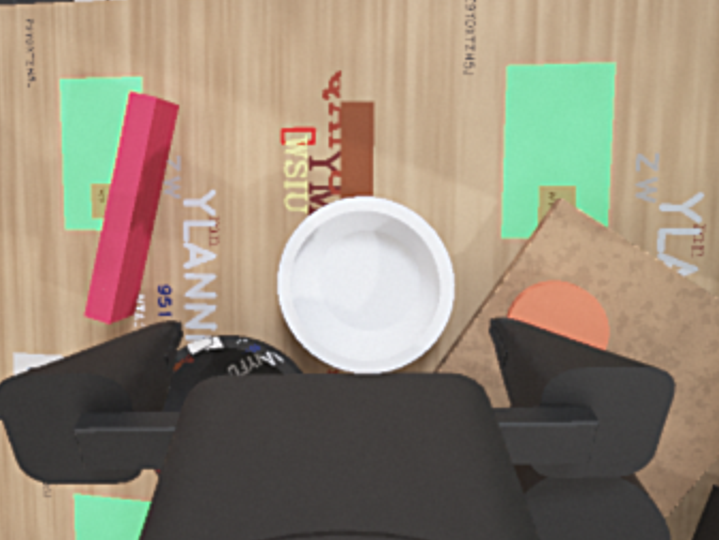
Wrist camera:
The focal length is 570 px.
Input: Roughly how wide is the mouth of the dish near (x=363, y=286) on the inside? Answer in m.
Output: 0.058 m
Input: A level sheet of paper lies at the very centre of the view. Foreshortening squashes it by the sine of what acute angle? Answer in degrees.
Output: 79 degrees
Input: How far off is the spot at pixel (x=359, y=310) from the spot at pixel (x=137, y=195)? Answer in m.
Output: 0.100 m
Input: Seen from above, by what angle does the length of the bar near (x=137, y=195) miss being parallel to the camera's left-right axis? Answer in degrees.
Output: 75 degrees
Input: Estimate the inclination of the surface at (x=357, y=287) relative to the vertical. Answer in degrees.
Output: 90 degrees
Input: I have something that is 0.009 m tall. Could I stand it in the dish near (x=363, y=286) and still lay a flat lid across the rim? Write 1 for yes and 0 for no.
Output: 1
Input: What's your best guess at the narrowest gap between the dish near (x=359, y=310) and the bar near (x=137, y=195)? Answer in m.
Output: 0.063 m
